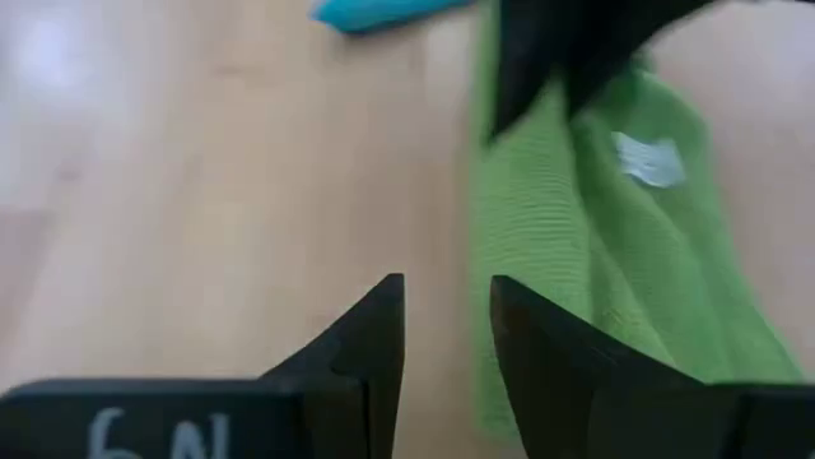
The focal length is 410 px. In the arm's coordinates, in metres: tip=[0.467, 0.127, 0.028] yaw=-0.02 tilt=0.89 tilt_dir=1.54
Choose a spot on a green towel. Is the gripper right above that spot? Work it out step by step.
Green towel: at (615, 242)
Where the gripper would land: (436, 333)
Gap right in the picture ≈ 0.065 m
Gap up in the picture ≈ 0.032 m
Picture right, in the arm's axes = (cos(yaw), sin(yaw)) = (cos(-0.02), sin(-0.02)) = (1.000, -0.020)
Picture up, in the arm's axes = (-sin(yaw), cos(yaw)) = (0.020, 1.000)
Move = gap right × picture right + gap up × picture up = 0.065 × (1.000, -0.020) + 0.032 × (0.020, 1.000) = (0.066, 0.031) m
New position = tip + move = (0.467, 0.127) + (0.066, 0.031) = (0.533, 0.158) m
Distance to move = √(0.066² + 0.031²) = 0.073 m
Lined up (within 0.02 m)? 0.073 ≥ 0.02, so no
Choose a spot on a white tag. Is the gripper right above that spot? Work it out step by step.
White tag: at (652, 161)
Where the gripper would land: (436, 333)
Gap right in the picture ≈ 0.090 m
Gap up in the picture ≈ 0.069 m
Picture right, in the arm's axes = (cos(yaw), sin(yaw)) = (cos(-0.02), sin(-0.02)) = (1.000, -0.020)
Picture up, in the arm's axes = (-sin(yaw), cos(yaw)) = (0.020, 1.000)
Move = gap right × picture right + gap up × picture up = 0.090 × (1.000, -0.020) + 0.069 × (0.020, 1.000) = (0.091, 0.067) m
New position = tip + move = (0.467, 0.127) + (0.091, 0.067) = (0.558, 0.194) m
Distance to move = √(0.091² + 0.067²) = 0.113 m
Lined up (within 0.02 m)? 0.113 ≥ 0.02, so no
